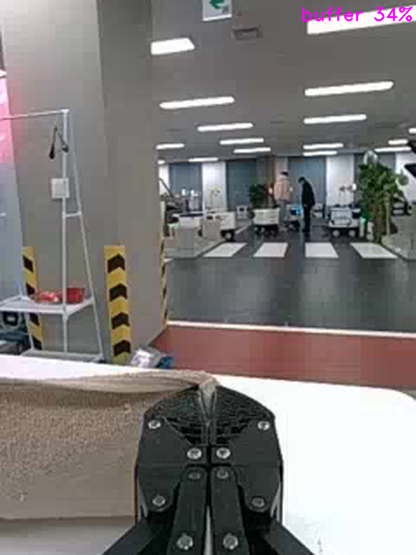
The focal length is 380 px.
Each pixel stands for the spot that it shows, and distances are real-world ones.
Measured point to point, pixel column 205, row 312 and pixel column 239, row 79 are three hundred forty-eight centimetres apart.
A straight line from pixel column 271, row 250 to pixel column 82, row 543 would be seven hundred thirty-five centimetres long.
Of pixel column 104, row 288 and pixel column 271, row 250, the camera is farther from pixel column 271, row 250.
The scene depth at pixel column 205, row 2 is two hundred seventy-one centimetres.
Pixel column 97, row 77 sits two hundred ten centimetres from the camera.
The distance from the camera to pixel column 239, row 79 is five hundred sixteen centimetres.
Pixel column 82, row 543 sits thirty-one centimetres from the camera.
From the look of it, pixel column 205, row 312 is three hundred seventy-three centimetres from the camera.
